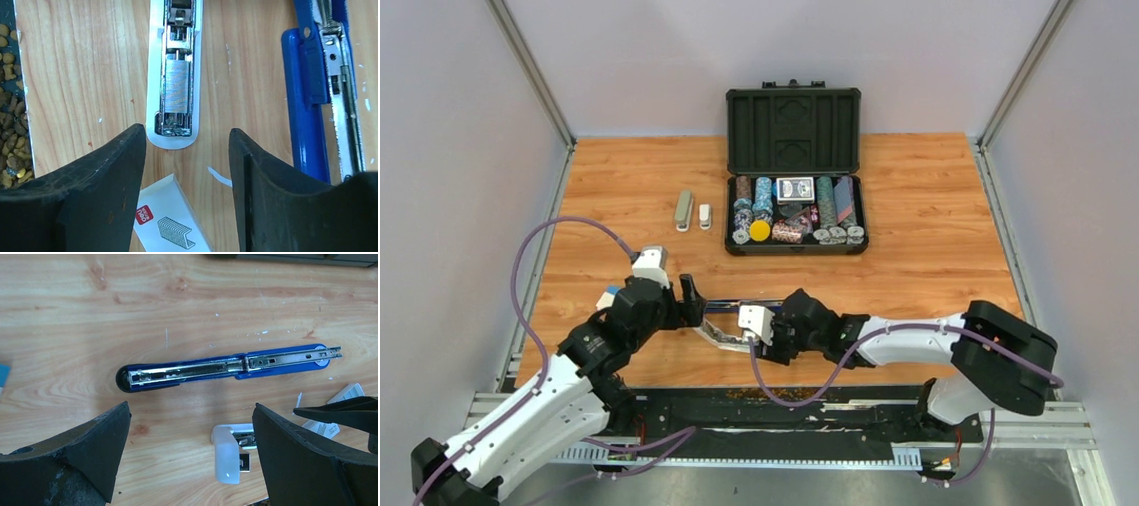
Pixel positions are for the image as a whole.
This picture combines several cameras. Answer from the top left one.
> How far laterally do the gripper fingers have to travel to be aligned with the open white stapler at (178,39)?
Left 0.4 cm.
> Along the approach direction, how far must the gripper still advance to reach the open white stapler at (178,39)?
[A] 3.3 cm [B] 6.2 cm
[A]
